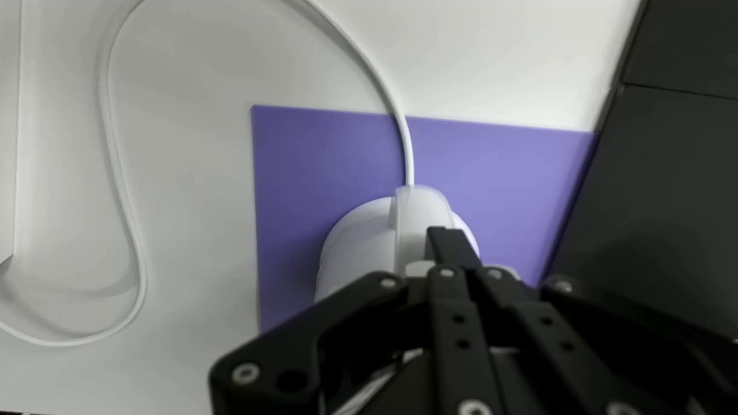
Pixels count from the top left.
How far does the flat purple mat @ <323, 155> lie from the point of view of this shot?
(A) 322 millimeters
(B) 163 millimeters
(C) 229 millimeters
(D) 453 millimeters
Answer: A
Find the depth of point <283, 25>.
(A) 426 millimeters
(B) 189 millimeters
(C) 639 millimeters
(D) 284 millimeters
Answer: D
Of point <502, 366> and point <249, 80>, is the latter farther from the camera?
(A) Yes
(B) No
Answer: A
